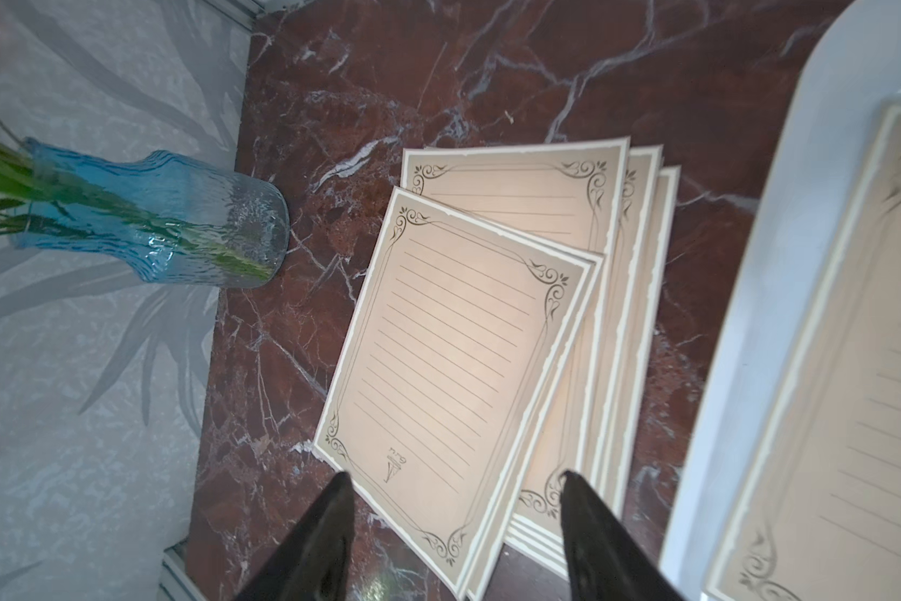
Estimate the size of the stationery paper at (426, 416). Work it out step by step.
Real size: about 25.7 cm
Edges: (388, 522), (497, 227)
Apparent size = sqrt((497 - 388)^2 + (522 - 227)^2) = 314 px
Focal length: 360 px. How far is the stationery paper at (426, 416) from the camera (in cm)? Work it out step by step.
Distance from the camera = focal length * real size / apparent size = 360 * 25.7 / 314 = 29.5 cm
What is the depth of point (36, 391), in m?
0.397
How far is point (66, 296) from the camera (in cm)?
40.7
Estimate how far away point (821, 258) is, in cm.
18.6
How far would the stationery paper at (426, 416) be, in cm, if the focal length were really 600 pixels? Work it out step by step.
Distance from the camera = focal length * real size / apparent size = 600 * 25.7 / 314 = 49.1 cm
